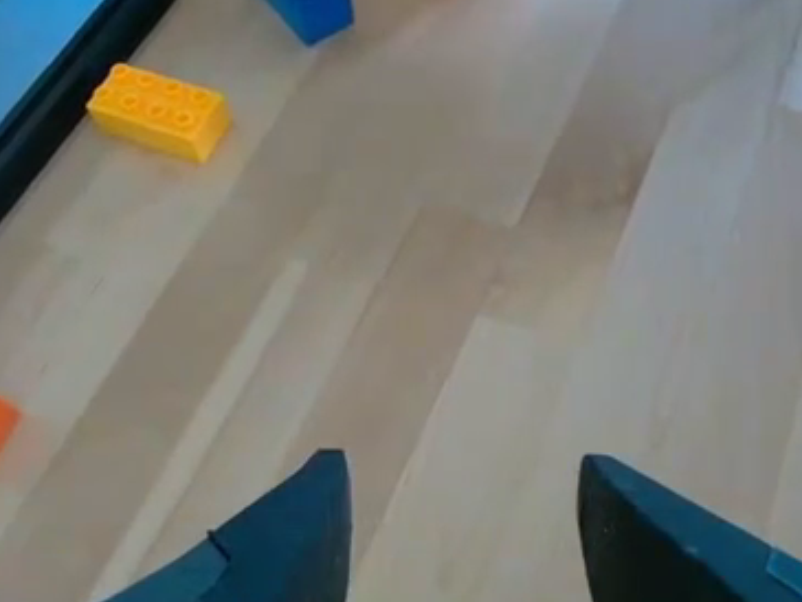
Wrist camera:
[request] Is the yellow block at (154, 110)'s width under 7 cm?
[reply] Yes
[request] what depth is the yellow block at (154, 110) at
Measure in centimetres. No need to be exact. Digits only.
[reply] 36
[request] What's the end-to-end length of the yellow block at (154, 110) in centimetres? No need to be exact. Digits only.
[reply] 7
